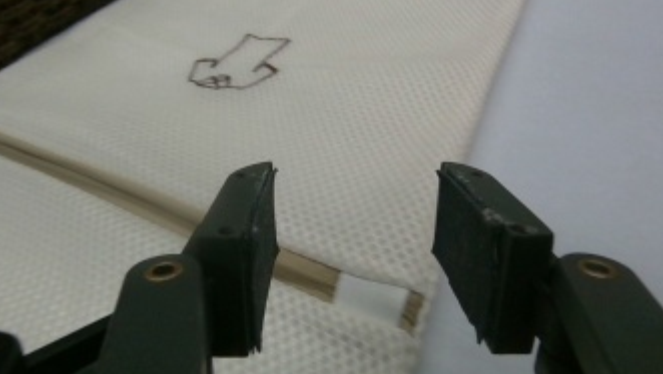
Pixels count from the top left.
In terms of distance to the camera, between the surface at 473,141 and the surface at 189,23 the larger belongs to the surface at 189,23.
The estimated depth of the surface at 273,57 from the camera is 0.270 m.
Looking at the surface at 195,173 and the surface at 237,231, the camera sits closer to the surface at 237,231.
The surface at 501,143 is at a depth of 0.196 m.
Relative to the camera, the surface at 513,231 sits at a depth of 0.074 m.
